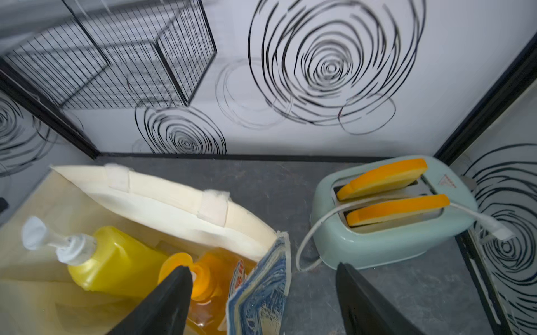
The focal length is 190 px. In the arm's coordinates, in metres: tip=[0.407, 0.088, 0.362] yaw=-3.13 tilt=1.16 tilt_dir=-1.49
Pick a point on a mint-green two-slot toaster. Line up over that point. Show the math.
Mint-green two-slot toaster: at (392, 243)
Spot straight below the gripper: (292, 318)
Gap right in the picture ~ 0.154 m
Gap up in the picture ~ 0.072 m
Picture right, in the arm's axes = (cos(yaw), sin(yaw)) = (cos(-3.13), sin(-3.13)) = (-1.000, -0.012)
Picture up, in the arm's axes = (-sin(yaw), cos(yaw)) = (0.012, -1.000)
Move = gap right * picture right + gap up * picture up = 0.154 * (-1.000, -0.012) + 0.072 * (0.012, -1.000) = (-0.153, -0.074) m
Target = tip + move = (0.407, 0.088) + (-0.153, -0.074) = (0.254, 0.014) m
Distance to move = sqrt((-0.153)**2 + (-0.074)**2) = 0.170 m
Lined up to begin with (within 0.02 m)? 0.170 >= 0.02, so no
